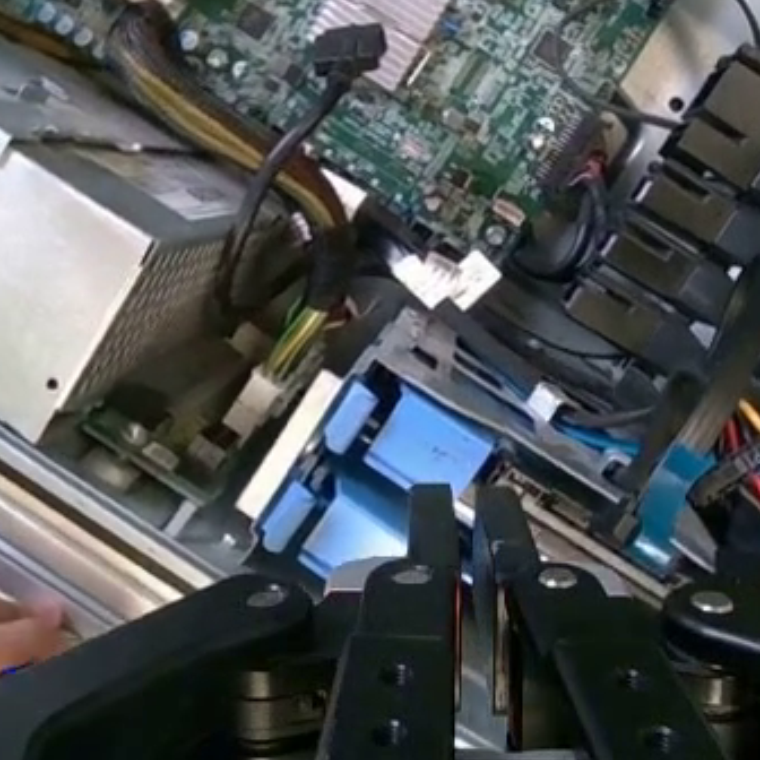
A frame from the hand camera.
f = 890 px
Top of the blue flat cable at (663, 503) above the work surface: 8 inches
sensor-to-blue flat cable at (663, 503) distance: 7 inches
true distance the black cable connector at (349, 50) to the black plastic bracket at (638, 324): 5 inches
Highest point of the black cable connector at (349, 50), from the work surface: 3 inches
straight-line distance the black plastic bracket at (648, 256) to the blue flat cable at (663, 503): 5 inches
